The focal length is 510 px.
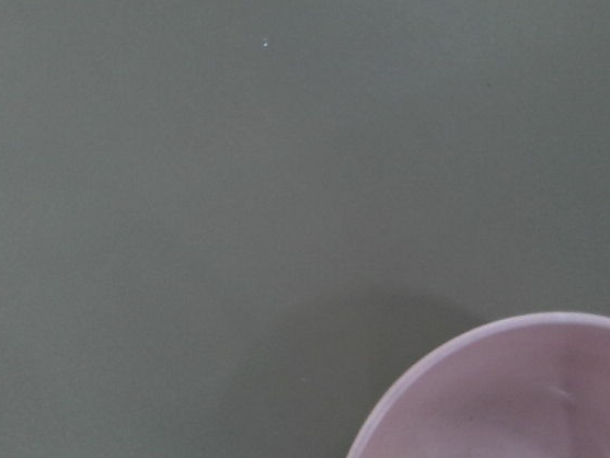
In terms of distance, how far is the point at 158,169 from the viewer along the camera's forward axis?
0.210 meters

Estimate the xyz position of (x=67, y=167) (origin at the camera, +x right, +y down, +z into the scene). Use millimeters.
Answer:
(-97, -25, 211)

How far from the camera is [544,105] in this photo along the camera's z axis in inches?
8.36

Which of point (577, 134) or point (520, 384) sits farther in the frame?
point (577, 134)

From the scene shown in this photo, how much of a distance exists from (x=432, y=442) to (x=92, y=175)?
0.168 metres

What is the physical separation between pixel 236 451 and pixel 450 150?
5.80 inches

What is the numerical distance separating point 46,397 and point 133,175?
0.092 metres

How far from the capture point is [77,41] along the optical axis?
218mm

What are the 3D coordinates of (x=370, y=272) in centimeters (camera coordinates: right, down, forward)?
(2.6, 1.7, 20.4)

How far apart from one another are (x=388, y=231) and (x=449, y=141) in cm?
4.6

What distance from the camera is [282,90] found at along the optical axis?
214 millimetres

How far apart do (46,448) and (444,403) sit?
15.1cm

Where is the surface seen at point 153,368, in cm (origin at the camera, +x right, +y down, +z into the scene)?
(-5.9, 5.4, 20.0)

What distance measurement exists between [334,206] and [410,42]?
78 mm

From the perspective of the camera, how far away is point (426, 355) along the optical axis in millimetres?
199

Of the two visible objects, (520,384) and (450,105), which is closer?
(520,384)

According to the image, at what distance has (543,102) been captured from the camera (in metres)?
0.212

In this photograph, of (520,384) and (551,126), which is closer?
(520,384)

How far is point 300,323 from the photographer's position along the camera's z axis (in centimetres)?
20.1

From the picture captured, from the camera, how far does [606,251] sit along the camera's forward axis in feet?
0.668

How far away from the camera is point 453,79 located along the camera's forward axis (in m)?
0.214
